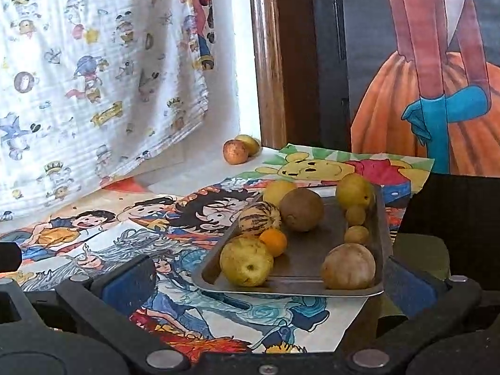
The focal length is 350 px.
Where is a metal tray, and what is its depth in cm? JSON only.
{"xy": [294, 274], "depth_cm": 34.8}
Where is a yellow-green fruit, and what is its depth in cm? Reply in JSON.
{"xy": [245, 257], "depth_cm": 31.1}
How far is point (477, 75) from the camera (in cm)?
78.4
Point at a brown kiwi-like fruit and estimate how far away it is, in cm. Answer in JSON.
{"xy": [302, 210], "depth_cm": 43.4}
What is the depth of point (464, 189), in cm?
88.6
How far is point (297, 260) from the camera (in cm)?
37.8
